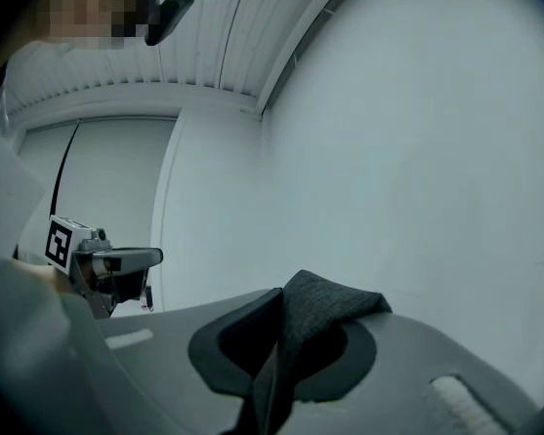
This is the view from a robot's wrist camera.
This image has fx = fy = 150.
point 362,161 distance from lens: 45 centimetres
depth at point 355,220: 47 centimetres
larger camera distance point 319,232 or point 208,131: point 208,131
